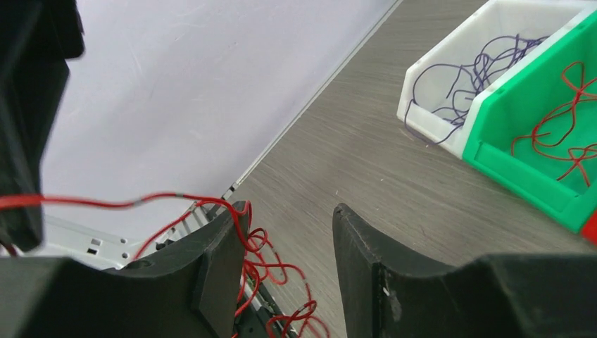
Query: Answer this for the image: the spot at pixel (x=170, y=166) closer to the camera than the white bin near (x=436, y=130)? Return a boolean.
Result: False
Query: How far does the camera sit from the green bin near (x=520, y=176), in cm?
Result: 27.2cm, roughly.
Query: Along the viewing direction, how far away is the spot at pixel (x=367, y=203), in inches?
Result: That's 15.9in.
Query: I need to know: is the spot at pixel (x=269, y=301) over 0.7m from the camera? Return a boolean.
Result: False
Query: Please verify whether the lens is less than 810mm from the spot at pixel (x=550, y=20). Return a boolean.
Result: True
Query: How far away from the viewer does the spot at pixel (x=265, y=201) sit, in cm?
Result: 54.1cm or so.
